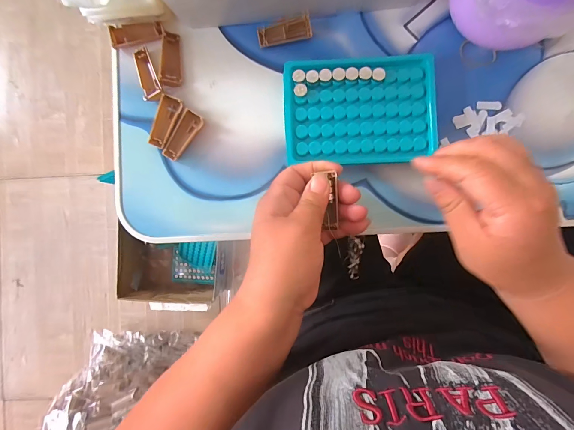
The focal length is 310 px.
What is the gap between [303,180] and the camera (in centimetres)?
25.1

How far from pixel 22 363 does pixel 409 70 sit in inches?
44.71

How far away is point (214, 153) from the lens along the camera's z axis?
295 millimetres

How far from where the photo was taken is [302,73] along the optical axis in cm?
27.5

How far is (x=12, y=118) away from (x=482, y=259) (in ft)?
3.80

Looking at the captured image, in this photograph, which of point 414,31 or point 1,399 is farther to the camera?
point 1,399

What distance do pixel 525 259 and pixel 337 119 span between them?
177 millimetres

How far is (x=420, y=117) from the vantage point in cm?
27.4

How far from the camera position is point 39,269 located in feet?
2.79

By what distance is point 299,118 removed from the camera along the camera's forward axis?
0.28 meters

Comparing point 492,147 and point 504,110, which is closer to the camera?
point 492,147

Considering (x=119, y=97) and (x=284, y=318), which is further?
(x=119, y=97)

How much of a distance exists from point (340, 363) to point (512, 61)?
0.31m

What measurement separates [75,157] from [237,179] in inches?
31.79

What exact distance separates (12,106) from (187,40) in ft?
2.95

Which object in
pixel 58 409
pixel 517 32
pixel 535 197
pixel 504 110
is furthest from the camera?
pixel 58 409

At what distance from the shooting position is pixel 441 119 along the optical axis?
291 millimetres

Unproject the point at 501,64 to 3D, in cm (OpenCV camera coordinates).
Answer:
(20.3, -14.2, 29.1)

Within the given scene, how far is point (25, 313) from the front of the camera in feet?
2.77

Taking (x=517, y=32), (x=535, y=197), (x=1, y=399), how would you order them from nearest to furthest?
(x=535, y=197) < (x=517, y=32) < (x=1, y=399)

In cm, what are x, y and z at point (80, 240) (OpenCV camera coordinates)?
(-56.6, 7.0, 84.0)

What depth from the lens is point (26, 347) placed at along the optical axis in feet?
2.77

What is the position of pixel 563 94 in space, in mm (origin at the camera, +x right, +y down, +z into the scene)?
(259, -113, 287)
